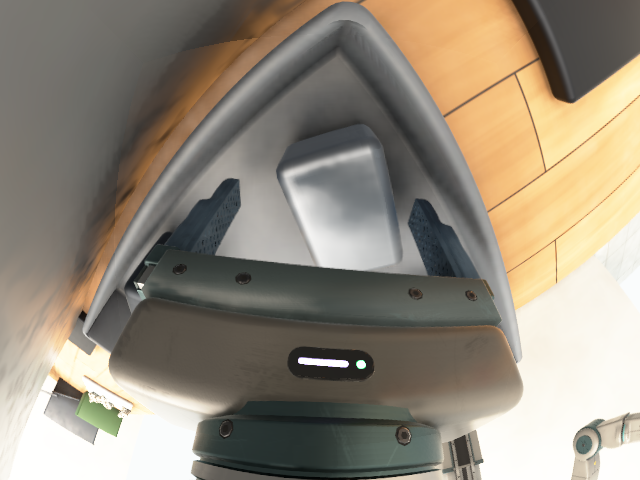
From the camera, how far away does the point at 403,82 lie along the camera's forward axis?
0.077m

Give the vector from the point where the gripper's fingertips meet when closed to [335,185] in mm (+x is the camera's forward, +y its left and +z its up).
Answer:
(-27, -4, 4)

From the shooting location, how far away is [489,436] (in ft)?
3.302

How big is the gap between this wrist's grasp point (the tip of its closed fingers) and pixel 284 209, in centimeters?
5.1

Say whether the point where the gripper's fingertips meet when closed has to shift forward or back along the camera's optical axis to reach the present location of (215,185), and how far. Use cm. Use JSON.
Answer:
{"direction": "forward", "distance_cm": 2.8}

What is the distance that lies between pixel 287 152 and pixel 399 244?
8.9 centimetres

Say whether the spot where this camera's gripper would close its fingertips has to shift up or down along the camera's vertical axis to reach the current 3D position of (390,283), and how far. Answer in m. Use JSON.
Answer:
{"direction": "down", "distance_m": 0.038}

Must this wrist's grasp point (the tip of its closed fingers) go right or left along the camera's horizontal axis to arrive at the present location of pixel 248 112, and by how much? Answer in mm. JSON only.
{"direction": "left", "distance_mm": 41}

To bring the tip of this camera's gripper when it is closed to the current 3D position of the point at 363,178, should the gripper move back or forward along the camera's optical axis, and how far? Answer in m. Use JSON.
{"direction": "back", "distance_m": 0.030}

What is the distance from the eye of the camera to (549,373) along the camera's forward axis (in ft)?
3.257

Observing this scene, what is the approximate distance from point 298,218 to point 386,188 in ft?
0.171

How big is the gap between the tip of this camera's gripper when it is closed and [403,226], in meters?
0.080

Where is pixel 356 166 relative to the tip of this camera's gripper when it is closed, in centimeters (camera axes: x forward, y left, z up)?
(-3.3, -1.4, 1.3)

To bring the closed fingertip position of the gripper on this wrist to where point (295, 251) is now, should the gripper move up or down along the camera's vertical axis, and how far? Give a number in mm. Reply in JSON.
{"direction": "down", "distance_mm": 35}

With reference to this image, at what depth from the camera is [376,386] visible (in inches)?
1.93

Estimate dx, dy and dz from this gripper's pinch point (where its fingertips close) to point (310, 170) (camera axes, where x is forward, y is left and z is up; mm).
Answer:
(-31, 9, 11)

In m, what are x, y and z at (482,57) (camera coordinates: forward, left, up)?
(0.130, -0.117, 0.131)

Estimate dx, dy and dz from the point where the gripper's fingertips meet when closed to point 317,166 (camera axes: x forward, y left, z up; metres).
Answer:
(-0.032, 0.006, 0.013)

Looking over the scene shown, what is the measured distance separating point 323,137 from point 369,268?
0.288ft

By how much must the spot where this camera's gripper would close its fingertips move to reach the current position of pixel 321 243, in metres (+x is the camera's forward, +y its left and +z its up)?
(-0.005, 0.004, -0.027)
